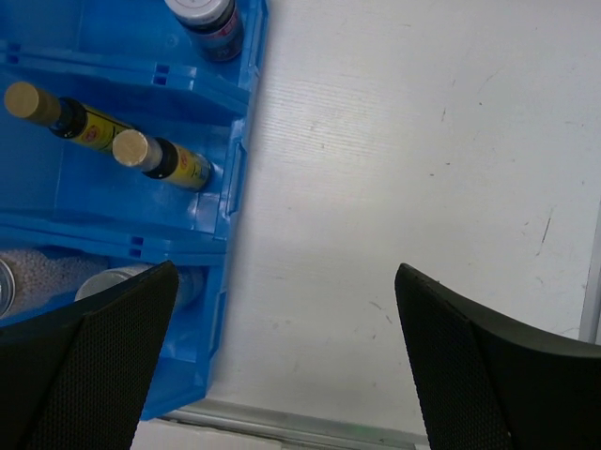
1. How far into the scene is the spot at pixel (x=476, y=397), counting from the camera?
81 mm
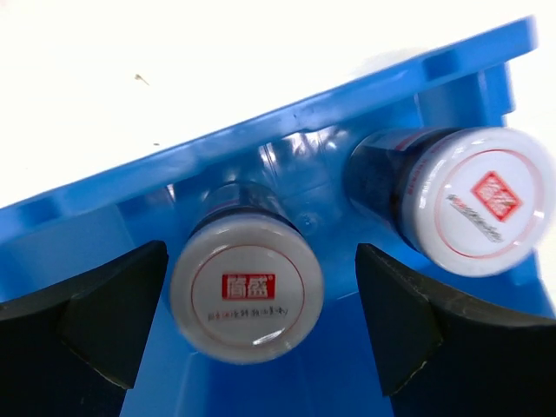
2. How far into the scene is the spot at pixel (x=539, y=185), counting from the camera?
134 mm
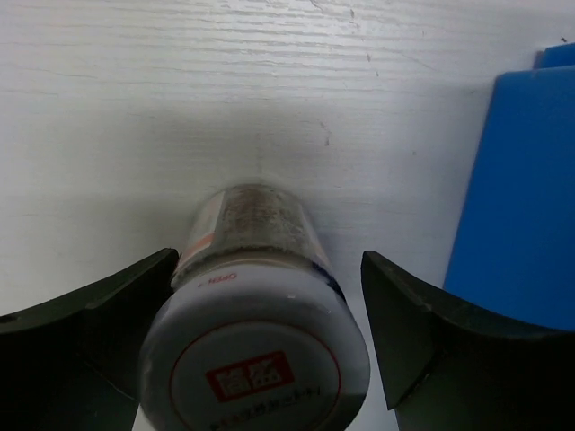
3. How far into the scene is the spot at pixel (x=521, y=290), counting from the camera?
142 mm
